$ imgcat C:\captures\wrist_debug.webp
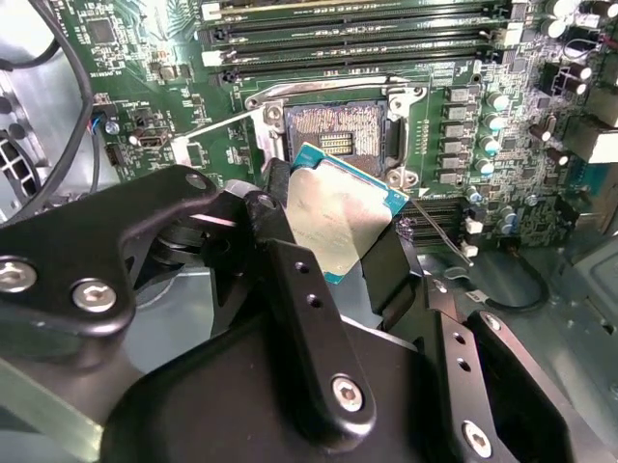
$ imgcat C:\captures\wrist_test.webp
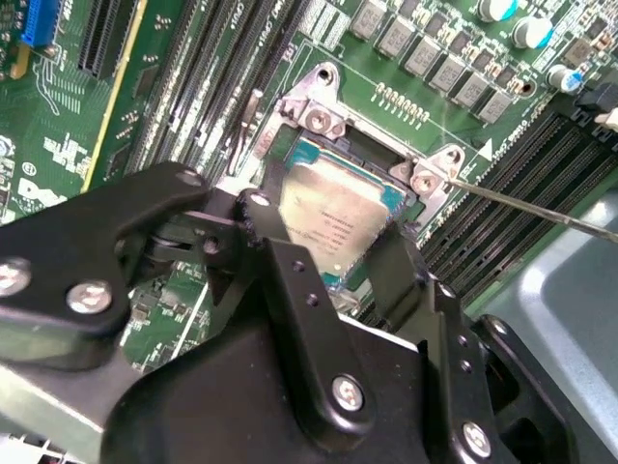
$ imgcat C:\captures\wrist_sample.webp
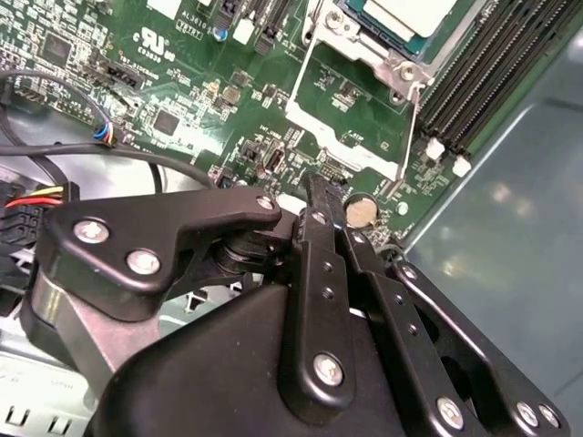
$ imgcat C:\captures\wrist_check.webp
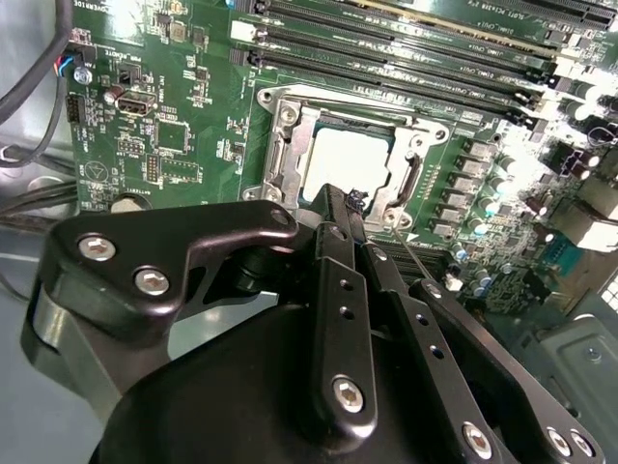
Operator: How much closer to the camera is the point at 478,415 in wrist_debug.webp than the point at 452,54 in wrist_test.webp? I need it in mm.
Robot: 51 mm
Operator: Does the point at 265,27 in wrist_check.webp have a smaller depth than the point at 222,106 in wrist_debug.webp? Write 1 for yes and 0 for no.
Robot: 1
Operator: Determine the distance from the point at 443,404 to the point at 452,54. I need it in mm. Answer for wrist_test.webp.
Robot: about 105 mm
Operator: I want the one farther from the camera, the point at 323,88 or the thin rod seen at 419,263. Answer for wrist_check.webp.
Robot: the thin rod seen at 419,263
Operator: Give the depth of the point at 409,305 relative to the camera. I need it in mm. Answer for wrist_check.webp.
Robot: about 97 mm
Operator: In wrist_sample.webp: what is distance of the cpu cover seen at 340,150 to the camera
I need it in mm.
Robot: about 150 mm
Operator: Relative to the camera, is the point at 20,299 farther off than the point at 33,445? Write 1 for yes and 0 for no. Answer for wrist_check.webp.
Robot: 1
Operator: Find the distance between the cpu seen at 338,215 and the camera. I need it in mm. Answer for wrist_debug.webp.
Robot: about 144 mm
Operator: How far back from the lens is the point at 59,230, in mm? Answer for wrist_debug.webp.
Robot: about 70 mm
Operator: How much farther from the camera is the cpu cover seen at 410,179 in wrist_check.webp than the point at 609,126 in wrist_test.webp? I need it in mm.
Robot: 92 mm
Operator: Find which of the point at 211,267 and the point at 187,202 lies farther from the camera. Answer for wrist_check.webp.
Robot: the point at 187,202
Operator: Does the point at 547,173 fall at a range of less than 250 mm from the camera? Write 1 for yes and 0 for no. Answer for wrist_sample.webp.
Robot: 1
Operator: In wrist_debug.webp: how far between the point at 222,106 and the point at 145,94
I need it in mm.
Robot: about 45 mm
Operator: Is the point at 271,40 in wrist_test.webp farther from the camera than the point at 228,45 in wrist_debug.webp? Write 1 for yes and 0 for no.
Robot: 0
